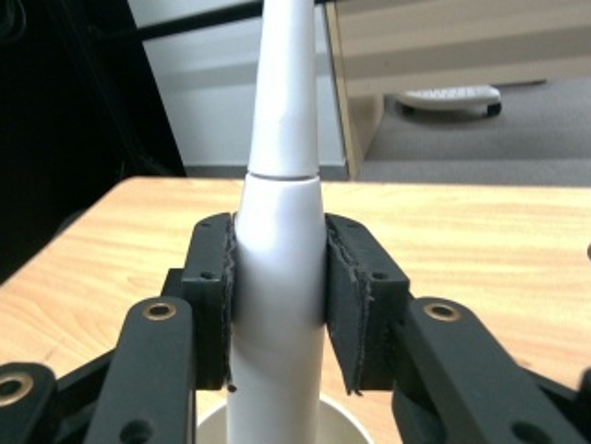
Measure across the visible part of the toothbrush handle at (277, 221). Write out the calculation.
Physical size ≈ 2.0 cm
Edges: (235, 220), (324, 223)
Size in pixels = sqrt((324 - 235)^2 + (223 - 220)^2) = 89 px
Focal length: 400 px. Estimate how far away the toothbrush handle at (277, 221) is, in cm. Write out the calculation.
Distance from the camera = focal length * physical size / size in pixels = 400 * 2.0 / 89 = 9.0 cm
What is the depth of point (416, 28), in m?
1.125
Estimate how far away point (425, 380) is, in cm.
6.1
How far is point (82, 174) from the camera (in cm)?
147.5
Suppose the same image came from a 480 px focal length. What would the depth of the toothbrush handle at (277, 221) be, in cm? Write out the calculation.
Distance from the camera = focal length * physical size / size in pixels = 480 * 2.0 / 89 = 10.8 cm
